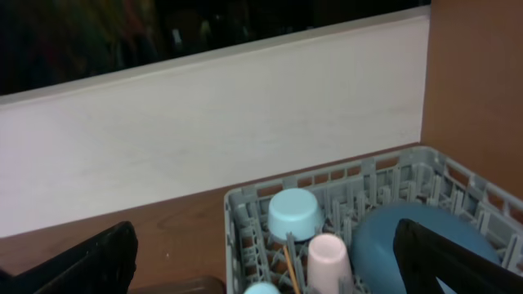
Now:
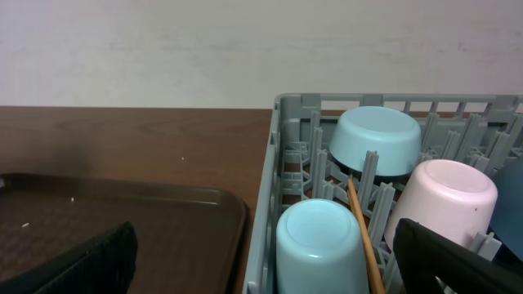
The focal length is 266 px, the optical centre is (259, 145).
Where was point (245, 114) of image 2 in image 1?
[206, 198]
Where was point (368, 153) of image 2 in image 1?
[287, 234]
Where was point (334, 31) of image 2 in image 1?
[255, 128]
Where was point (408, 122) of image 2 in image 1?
[309, 199]
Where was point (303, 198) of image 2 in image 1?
[258, 268]
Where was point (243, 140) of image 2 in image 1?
[209, 225]
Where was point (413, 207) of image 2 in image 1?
[310, 270]
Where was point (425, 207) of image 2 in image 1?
[314, 269]
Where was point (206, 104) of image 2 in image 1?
[172, 196]
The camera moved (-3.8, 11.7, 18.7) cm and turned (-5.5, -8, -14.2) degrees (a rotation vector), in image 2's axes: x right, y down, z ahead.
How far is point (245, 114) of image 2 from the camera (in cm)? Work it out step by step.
Same point in image 1: (206, 198)
Lens distortion: small
Corrected for the turn = (206, 198) rotated by (5.5, 8, 14.2) degrees = (236, 162)
Shift in y = 162 - 114 = 48 px
Pixels from centre = 162 - 145 = 17 px
Depth = (focal length * move down - pixels from centre * move ahead) / shift = (266 * 11.7 - 17 * 18.7) / 48 = (3112.2 - 317.9) / 48 = 2794.3 / 48 = 58.2 cm
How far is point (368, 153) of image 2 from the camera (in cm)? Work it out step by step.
Same point in image 1: (287, 234)
Lens distortion: small
Corrected for the turn = (287, 234) rotated by (5.5, 8, 14.2) degrees = (304, 217)
Shift in x = 304 - 368 = -64 px
Pixels from centre = 304 - 259 = 45 px
Depth = (focal length * move right - pixels from centre * move ahead) / shift = (266 * (-3.8) - 45 * 18.7) / (-64) = (-1010.8 - 841.5) / (-64) = -1852.3 / (-64) = 28.9 cm
